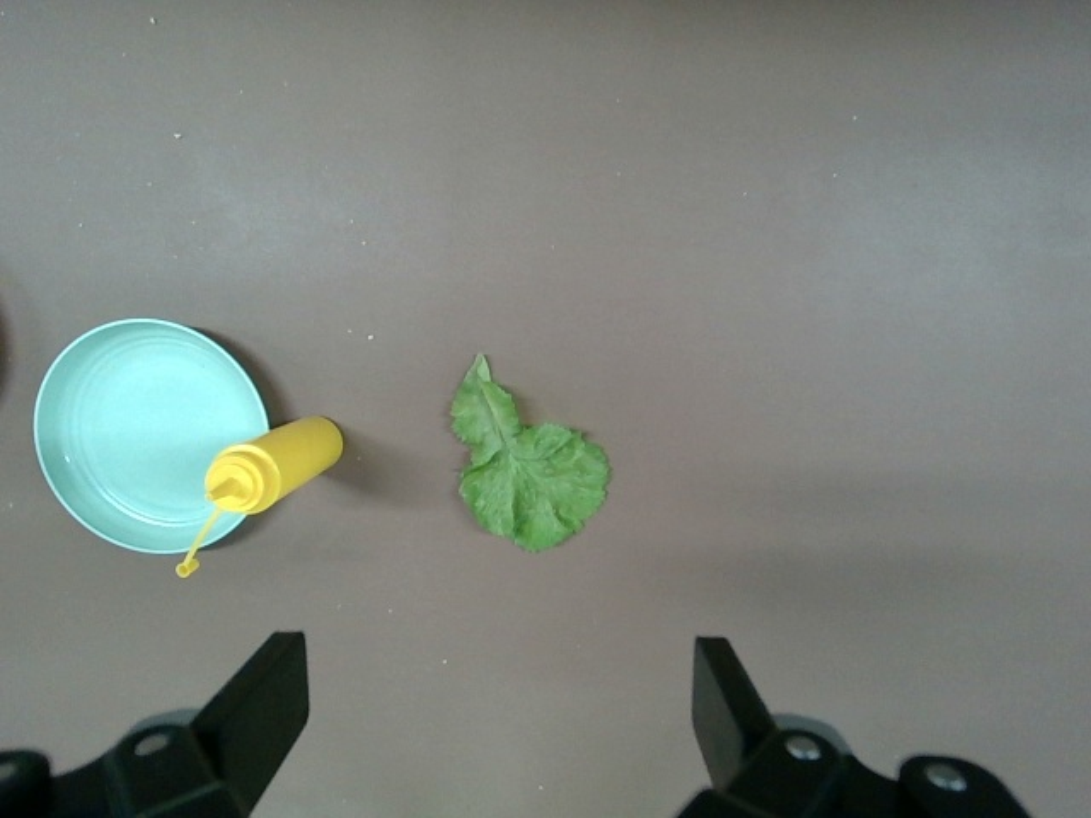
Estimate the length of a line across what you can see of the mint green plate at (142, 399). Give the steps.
True span ~ 19.5 cm
Edge pixels: (77, 519), (201, 335)
Apparent span = sqrt((201 - 77)**2 + (519 - 335)**2) = 222 px
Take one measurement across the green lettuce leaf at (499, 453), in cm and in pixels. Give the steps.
True span ~ 14.3 cm
Edge pixels: (452, 417), (585, 521)
Apparent span = sqrt((585 - 452)**2 + (521 - 417)**2) = 169 px
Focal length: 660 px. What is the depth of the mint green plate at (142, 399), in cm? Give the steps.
Distance from the camera = focal length * true span / apparent span = 660 * 19.5 / 222 = 58.0 cm
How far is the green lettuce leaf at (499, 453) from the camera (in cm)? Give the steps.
Distance from the camera = focal length * true span / apparent span = 660 * 14.3 / 169 = 55.8 cm
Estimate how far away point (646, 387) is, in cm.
55.2
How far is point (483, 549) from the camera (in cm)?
57.6
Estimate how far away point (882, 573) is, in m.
0.569
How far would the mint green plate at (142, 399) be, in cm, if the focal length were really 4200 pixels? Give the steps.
Distance from the camera = focal length * true span / apparent span = 4200 * 19.5 / 222 = 368.9 cm
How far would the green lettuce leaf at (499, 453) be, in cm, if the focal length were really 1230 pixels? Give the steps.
Distance from the camera = focal length * true span / apparent span = 1230 * 14.3 / 169 = 104.1 cm
